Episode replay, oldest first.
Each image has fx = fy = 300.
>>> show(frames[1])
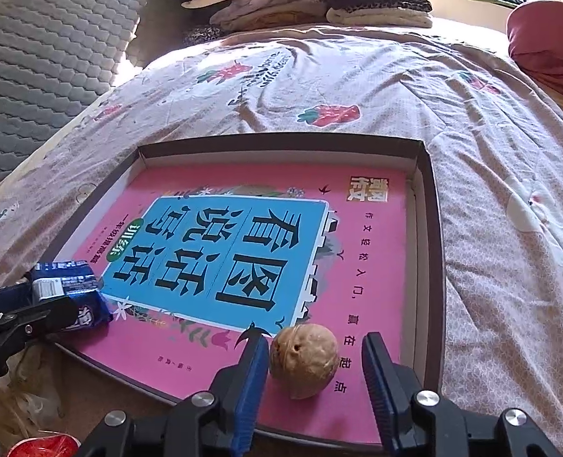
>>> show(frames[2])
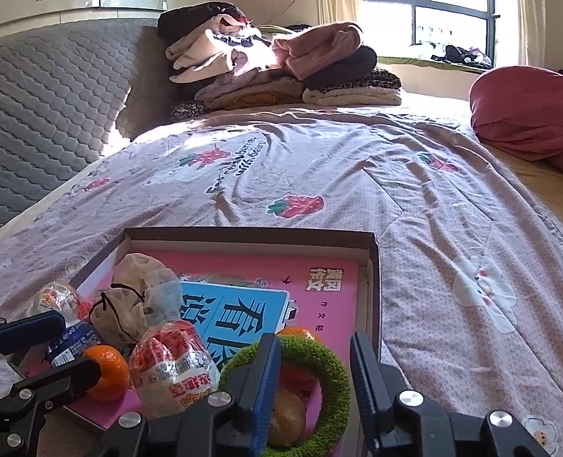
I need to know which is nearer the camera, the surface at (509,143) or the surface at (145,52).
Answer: The surface at (509,143)
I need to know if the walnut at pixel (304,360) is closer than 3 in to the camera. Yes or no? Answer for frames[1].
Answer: No
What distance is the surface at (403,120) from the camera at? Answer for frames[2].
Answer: 27.7 in
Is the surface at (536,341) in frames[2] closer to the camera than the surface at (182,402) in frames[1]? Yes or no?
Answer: No
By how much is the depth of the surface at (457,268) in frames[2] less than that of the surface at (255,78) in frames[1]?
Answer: 8.7 in
